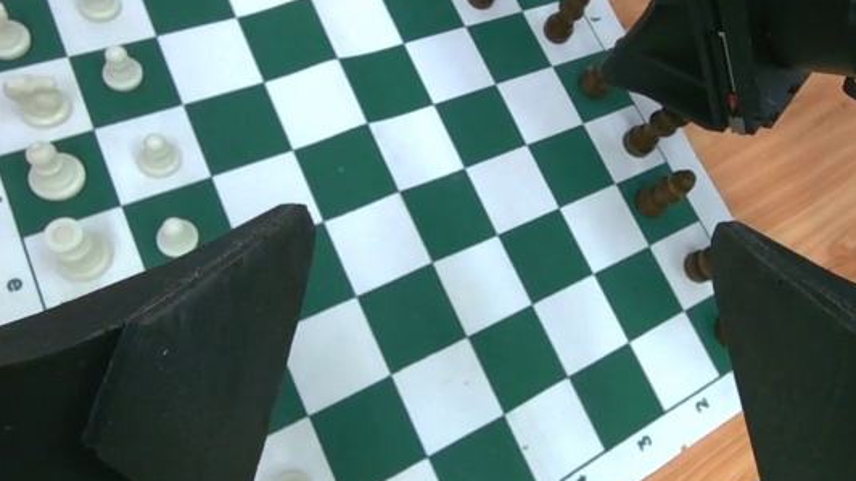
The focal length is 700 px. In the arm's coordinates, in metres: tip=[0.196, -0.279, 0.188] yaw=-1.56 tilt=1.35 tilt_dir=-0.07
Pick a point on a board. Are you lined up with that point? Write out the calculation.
Board: pixel (507, 378)
Where the gripper would land if lowered vertically: (379, 360)
Error right in the picture ≈ 0.058 m
Error up in the picture ≈ -0.004 m
Picture right, in the arm's axes = (cos(yaw), sin(yaw)) = (cos(-1.56), sin(-1.56)) = (0.011, -1.000)
Picture up, in the arm's axes = (-sin(yaw), cos(yaw)) = (1.000, 0.011)
Move = error right × picture right + error up × picture up = 0.058 × (0.011, -1.000) + (-0.004) × (1.000, 0.011) = (-0.003, -0.058) m
Goal = tip + move = (0.196, -0.279) + (-0.003, -0.058) = (0.193, -0.337) m
Distance to move = √((-0.003)² + (-0.058)²) = 0.058 m
Lined up (within 0.02 m)? 0.058 ≥ 0.02, so no
